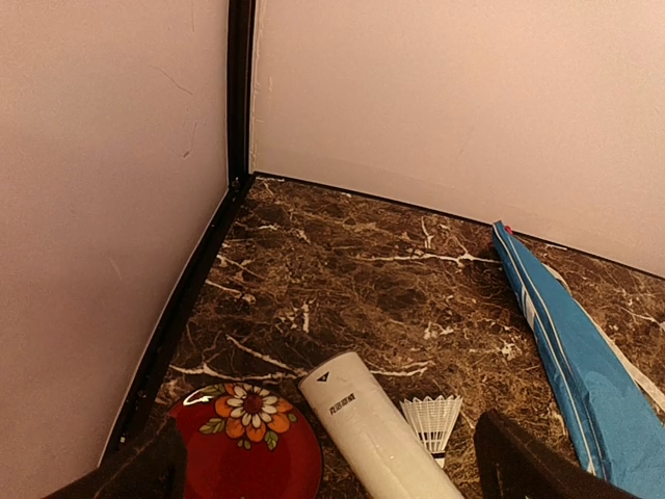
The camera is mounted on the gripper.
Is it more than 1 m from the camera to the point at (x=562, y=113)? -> no
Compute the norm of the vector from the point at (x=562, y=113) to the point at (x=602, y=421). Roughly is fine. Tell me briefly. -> approx 0.44 m
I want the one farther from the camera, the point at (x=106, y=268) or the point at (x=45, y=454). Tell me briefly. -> I'd go with the point at (x=106, y=268).
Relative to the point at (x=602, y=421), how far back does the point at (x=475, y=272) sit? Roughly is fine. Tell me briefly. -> 0.19 m more distance.
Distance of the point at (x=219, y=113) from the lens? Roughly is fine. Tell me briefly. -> Maybe 0.49 m.
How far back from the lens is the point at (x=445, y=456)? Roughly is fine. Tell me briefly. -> Roughly 0.31 m from the viewpoint.
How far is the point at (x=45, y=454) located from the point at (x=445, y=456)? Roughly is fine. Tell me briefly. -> Looks like 0.37 m.
